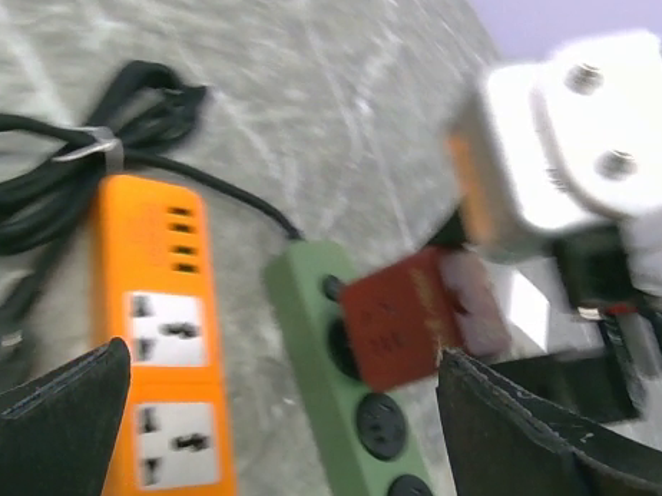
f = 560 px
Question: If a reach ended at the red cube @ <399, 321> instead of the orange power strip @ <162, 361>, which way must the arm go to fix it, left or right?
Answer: Left.

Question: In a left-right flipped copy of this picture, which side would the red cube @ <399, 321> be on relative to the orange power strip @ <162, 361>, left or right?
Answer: Left.

